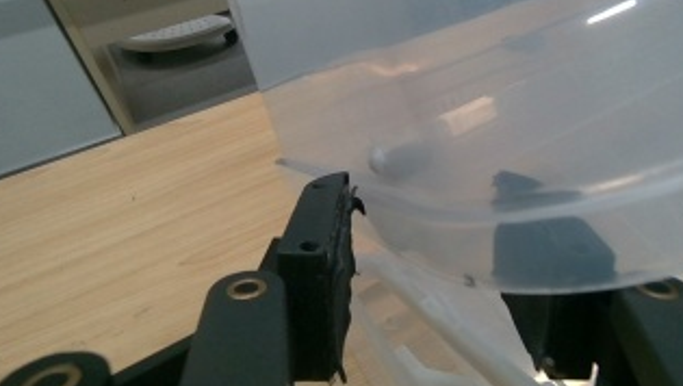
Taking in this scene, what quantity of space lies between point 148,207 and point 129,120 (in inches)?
47.09

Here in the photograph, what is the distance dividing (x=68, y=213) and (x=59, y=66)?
105.0cm

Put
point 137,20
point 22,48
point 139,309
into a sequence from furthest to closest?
1. point 137,20
2. point 22,48
3. point 139,309

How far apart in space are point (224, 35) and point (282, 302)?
1985 mm

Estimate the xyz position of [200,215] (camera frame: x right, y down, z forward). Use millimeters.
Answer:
(-106, 17, 366)

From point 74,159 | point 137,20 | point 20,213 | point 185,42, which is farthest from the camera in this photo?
point 185,42

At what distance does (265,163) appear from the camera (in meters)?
0.400

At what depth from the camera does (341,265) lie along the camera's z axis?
0.089 meters

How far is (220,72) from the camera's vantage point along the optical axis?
1734mm

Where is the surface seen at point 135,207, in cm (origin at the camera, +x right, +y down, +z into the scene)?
(-16.1, 1.1, 38.2)

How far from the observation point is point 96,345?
0.296 metres

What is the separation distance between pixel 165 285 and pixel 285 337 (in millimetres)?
286

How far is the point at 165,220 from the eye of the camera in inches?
14.44

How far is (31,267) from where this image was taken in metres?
0.350

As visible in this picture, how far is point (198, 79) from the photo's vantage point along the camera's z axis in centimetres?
171.8

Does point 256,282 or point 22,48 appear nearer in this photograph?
point 256,282

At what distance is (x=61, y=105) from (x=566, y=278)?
1477mm

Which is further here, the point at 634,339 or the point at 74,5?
the point at 74,5

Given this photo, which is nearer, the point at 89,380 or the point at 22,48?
the point at 89,380

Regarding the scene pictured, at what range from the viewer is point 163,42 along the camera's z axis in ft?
5.802

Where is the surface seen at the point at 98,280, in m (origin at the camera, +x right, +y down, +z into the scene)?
(-0.164, 0.060, 0.333)

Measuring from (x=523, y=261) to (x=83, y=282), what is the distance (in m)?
0.332

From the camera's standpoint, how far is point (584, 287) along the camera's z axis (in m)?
0.071
